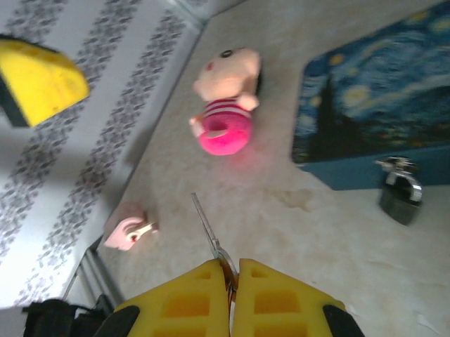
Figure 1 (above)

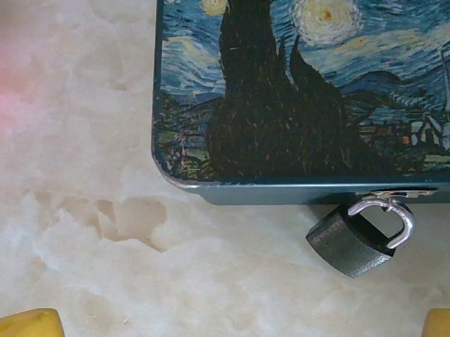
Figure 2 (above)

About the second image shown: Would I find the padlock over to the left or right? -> Right.
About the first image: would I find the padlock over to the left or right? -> Right.
